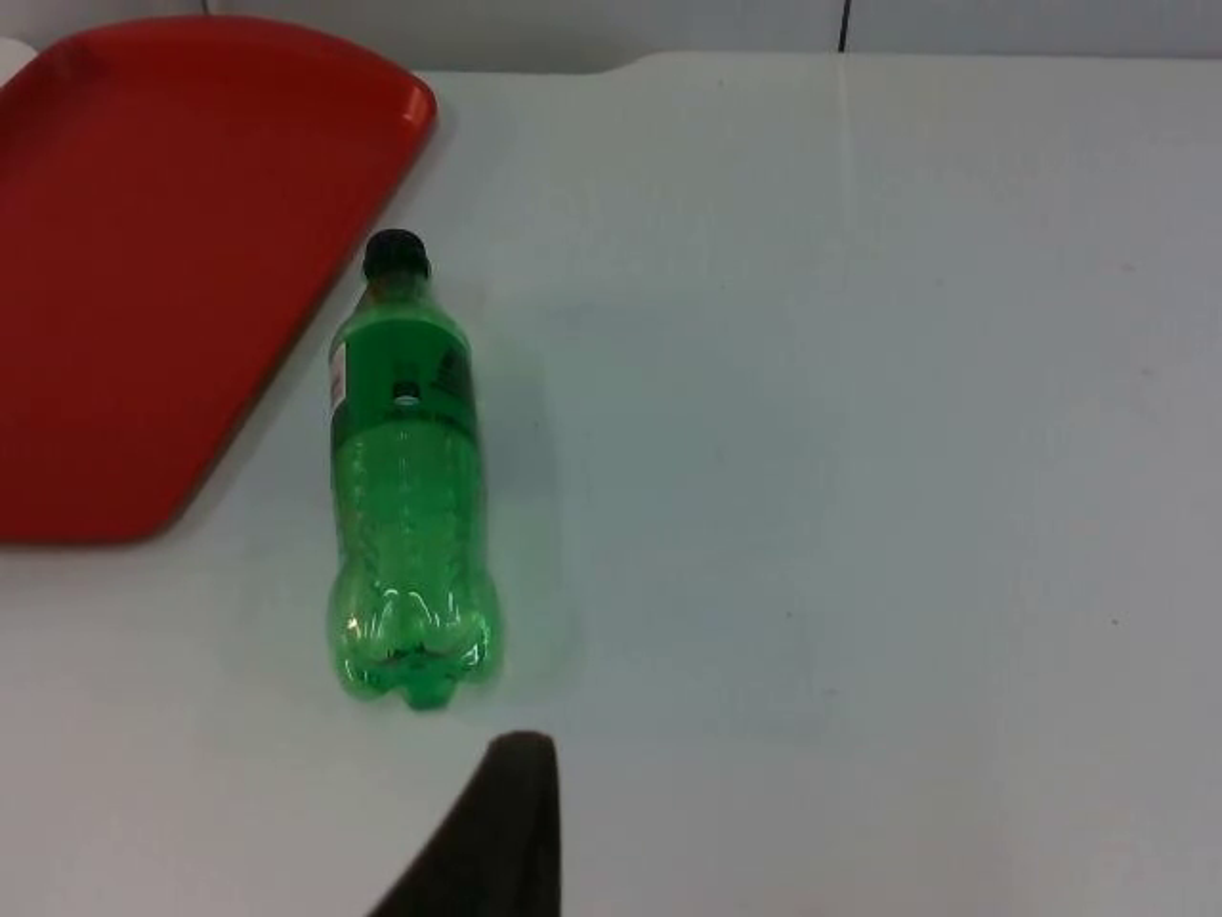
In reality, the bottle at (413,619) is 2 in wide.
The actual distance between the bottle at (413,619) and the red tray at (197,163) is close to 14 in.
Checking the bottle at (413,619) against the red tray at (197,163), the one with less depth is the bottle.
